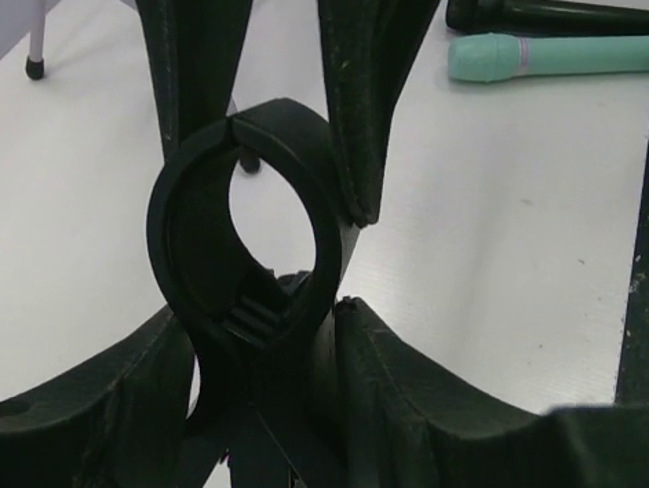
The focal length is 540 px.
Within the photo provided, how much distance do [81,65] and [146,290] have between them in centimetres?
32.8

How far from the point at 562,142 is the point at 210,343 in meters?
0.46

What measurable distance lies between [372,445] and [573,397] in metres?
0.33

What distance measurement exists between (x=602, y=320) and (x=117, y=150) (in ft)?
1.50

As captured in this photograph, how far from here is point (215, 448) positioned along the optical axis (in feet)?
0.46

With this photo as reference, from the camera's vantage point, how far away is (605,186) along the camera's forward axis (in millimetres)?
473

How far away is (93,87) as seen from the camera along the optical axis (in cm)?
59.0

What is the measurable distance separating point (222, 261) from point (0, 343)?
1.262 feet

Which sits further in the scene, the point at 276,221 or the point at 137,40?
the point at 137,40

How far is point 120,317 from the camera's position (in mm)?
431

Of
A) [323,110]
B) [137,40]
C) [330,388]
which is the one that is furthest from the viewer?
[137,40]

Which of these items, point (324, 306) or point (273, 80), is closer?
point (324, 306)

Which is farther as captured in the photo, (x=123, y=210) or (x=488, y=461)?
(x=123, y=210)

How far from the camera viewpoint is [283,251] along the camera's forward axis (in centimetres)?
45.7

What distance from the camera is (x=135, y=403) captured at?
8.8 centimetres

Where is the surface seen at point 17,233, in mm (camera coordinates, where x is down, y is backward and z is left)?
(-10, -485, 287)

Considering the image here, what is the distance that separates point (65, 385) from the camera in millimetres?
85

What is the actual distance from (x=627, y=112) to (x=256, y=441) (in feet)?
1.69

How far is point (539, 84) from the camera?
545mm

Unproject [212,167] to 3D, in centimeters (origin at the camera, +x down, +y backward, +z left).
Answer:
(-1.7, -12.0, 2.5)

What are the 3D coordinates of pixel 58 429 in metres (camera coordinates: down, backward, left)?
(0.022, -0.062, 0.032)

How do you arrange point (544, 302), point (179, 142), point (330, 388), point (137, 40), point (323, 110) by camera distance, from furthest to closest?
point (137, 40) > point (323, 110) > point (544, 302) > point (330, 388) > point (179, 142)

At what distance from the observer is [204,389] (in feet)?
0.44
